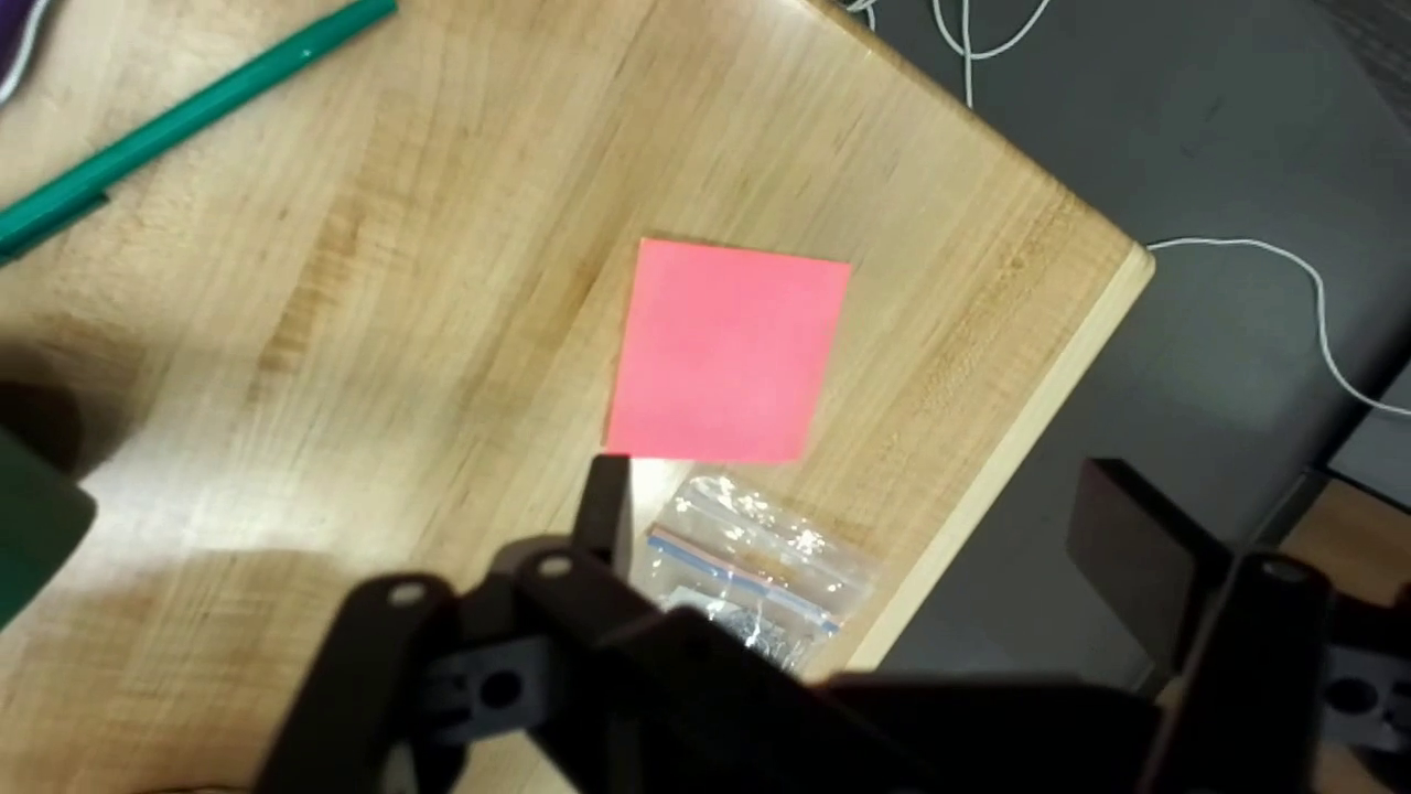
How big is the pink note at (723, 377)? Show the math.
True size ~ 7.7 cm
Opposite edges: (709, 459), (746, 251)
Size in pixels = sqrt((746 - 709)**2 + (459 - 251)**2) = 211 px
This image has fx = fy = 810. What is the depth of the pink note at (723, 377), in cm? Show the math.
Distance from the camera = focal length * true size / size in pixels = 810 * 7.7 / 211 = 29.6 cm
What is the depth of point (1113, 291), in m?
0.328
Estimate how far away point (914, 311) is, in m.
0.301
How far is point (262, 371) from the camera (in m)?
0.236
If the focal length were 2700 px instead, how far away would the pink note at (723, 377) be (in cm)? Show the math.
Distance from the camera = focal length * true size / size in pixels = 2700 * 7.7 / 211 = 98.5 cm
